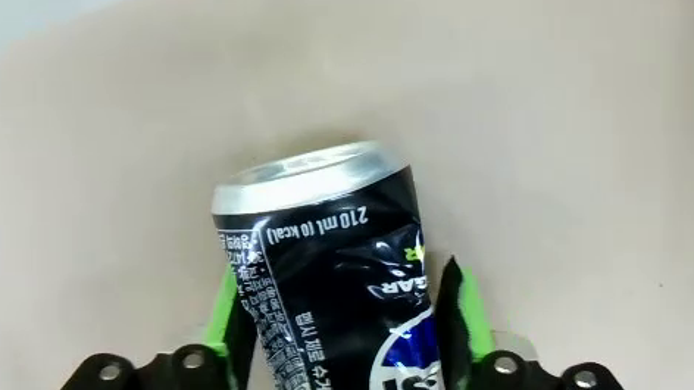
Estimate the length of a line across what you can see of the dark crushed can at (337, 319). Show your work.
True size ≈ 4.0 cm
Edges: (260, 336), (430, 301)
Size in pixels = sqrt((430 - 260)^2 + (336 - 301)^2) = 174 px
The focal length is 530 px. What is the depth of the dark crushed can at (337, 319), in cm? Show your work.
Depth = focal length * true size / size in pixels = 530 * 4.0 / 174 = 12.2 cm
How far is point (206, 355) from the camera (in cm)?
10.9
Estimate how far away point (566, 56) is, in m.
0.147
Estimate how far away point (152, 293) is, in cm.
15.7
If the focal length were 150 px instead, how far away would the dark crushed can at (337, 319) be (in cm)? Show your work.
Depth = focal length * true size / size in pixels = 150 * 4.0 / 174 = 3.4 cm
